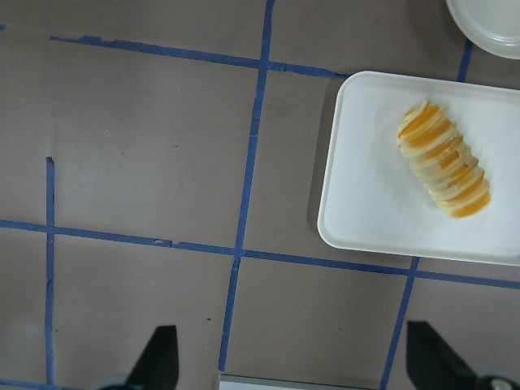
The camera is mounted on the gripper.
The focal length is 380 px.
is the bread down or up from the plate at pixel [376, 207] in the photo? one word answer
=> up
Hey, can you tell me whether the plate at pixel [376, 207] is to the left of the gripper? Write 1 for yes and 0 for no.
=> 0
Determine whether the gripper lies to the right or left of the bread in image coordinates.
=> left
